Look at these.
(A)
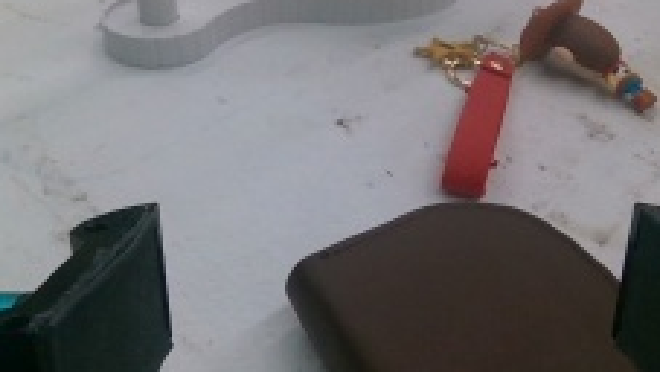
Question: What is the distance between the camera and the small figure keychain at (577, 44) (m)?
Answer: 0.314 m

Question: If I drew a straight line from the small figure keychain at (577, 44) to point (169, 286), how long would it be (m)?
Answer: 0.228 m

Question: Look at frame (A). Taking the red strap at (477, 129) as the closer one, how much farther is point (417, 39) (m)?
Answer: 0.089 m

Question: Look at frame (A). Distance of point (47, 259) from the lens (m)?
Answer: 0.217 m

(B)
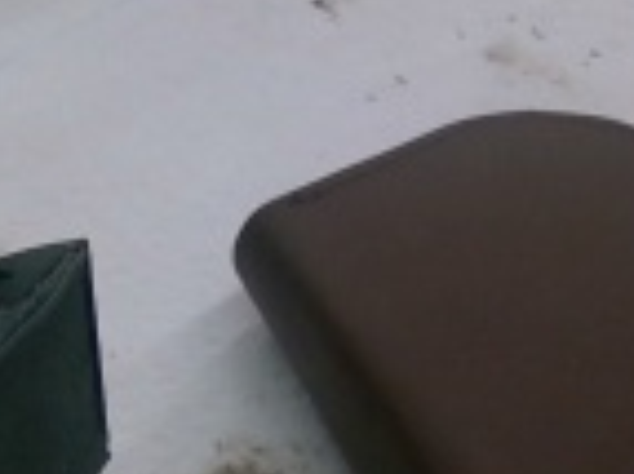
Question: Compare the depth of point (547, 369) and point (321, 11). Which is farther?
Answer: point (321, 11)

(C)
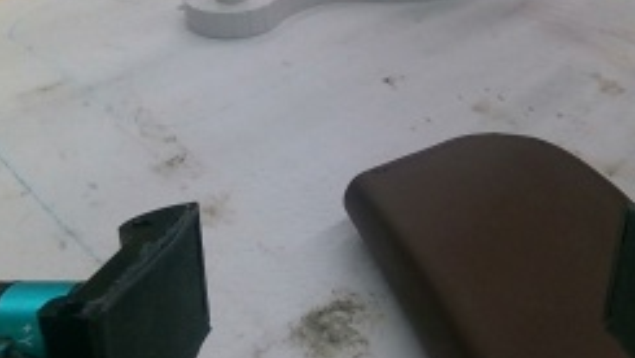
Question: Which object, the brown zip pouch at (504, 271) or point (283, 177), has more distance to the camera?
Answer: point (283, 177)

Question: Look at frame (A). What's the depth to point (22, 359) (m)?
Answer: 0.066 m

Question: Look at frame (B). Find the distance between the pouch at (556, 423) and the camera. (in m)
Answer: 0.139 m

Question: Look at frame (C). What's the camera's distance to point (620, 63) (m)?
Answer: 0.312 m

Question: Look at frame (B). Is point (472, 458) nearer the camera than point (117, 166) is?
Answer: yes

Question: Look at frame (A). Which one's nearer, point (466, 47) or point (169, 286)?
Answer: point (169, 286)

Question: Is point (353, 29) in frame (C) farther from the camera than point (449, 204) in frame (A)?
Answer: yes

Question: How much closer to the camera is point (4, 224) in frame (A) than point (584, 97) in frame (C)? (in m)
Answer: 0.057 m

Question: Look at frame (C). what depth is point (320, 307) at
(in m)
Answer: 0.190 m

